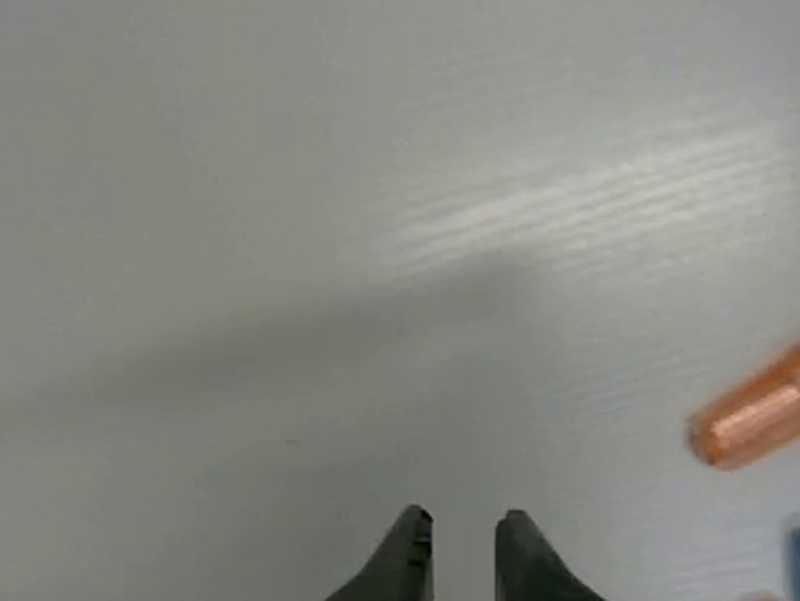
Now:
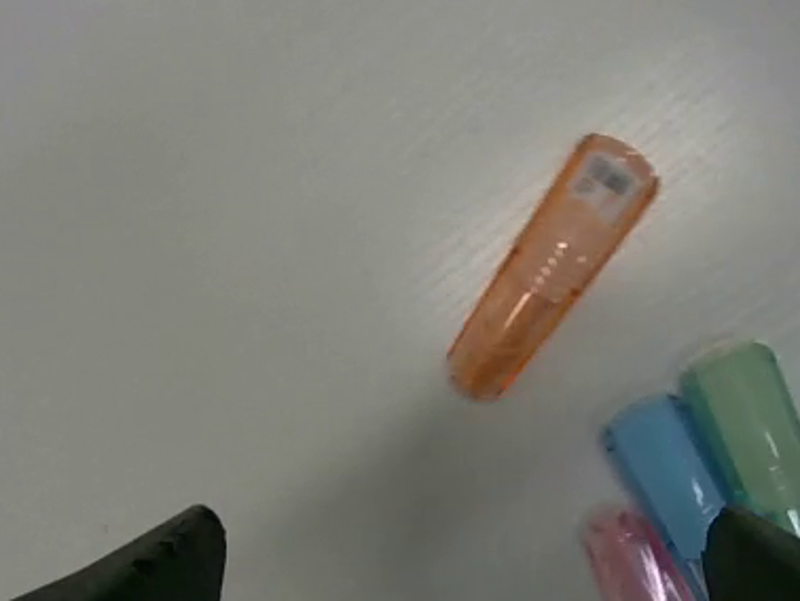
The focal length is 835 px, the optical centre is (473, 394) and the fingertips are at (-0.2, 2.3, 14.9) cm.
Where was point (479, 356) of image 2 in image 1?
[735, 432]
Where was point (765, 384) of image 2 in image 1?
out of view
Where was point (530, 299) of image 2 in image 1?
[798, 399]
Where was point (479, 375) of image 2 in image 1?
[725, 449]
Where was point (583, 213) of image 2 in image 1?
out of view
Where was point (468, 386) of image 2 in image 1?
[708, 452]
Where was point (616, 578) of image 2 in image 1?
out of view
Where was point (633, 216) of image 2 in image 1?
out of view
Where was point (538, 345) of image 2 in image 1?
[786, 440]
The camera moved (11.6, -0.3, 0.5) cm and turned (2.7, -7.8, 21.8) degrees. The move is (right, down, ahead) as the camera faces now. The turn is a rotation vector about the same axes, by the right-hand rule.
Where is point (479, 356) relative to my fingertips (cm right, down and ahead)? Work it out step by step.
Match in image 1: (735, 432)
Lens distortion: small
Without the rotation = (735, 432) rotated by (-2.7, 7.8, -21.8) degrees = (866, 346)
Parallax in x = 866 - 479 = 387 px
Pixels from centre = 866 - 473 = 393 px
Depth = (focal length · move right - pixels from centre · move ahead) / parallax = (835 · 11.6 - 393 · 0.5) / 387 = (9686 - 196.5) / 387 = 9489.5 / 387 = 24.5 cm
Right of the camera = (x - centre x) · depth / focal length = (479 - 473) · 24.5 / 835 = 0.2 cm
Down from the camera = (y - centre y) · depth / focal length = (356 - 394) · 24.5 / 835 = -1.1 cm
Offset = (right, down, depth) - fingertips = (0.2, -1.1, 24.5) - (-0.2, 2.3, 14.9) = (0.4, -3.4, 9.6) cm
Between the fingers? no
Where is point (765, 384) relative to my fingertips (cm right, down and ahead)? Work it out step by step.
Match in image 1: out of view, so can't triangulate
Estimated depth ≈ 23.6 cm
Right of the camera = (x - centre x) · depth / focal length = (765 - 473) · 23.6 / 835 = 8.3 cm
Down from the camera = (y - centre y) · depth / focal length = (384 - 394) · 23.6 / 835 = -0.3 cm
Offset = (right, down, depth) - fingertips = (8.3, -0.3, 23.6) - (-0.2, 2.3, 14.9) = (8.5, -2.6, 8.7) cm
Between the fingers? no
